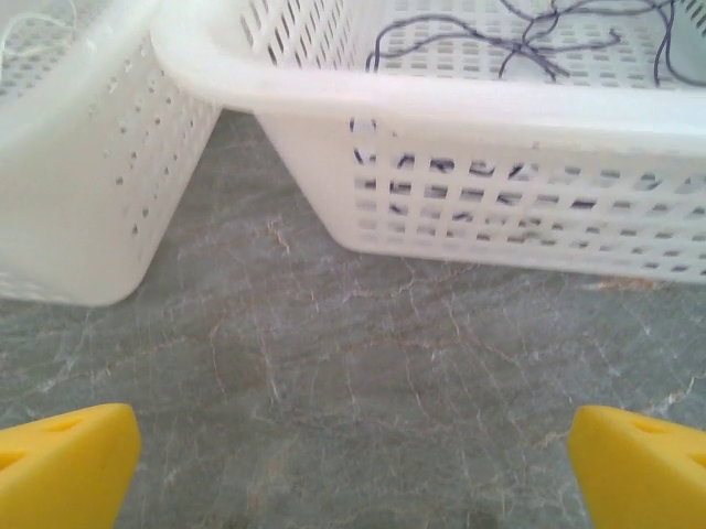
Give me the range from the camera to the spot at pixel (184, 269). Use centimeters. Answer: 19.0 centimeters
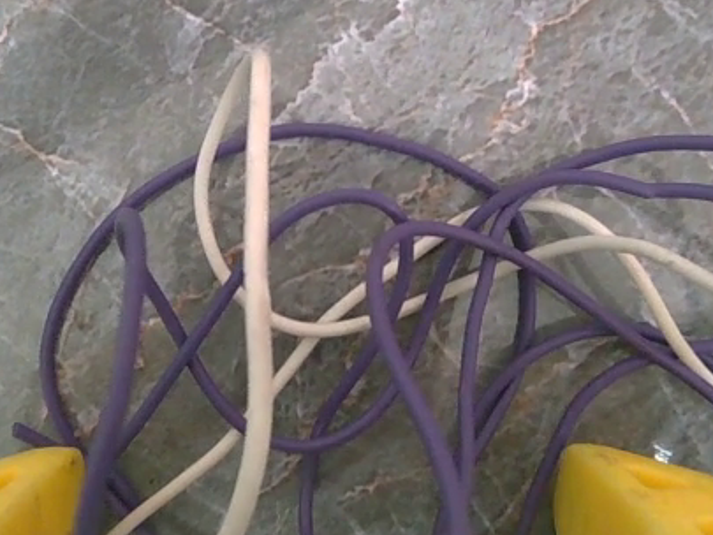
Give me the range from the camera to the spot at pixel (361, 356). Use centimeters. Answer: 9.7 centimeters
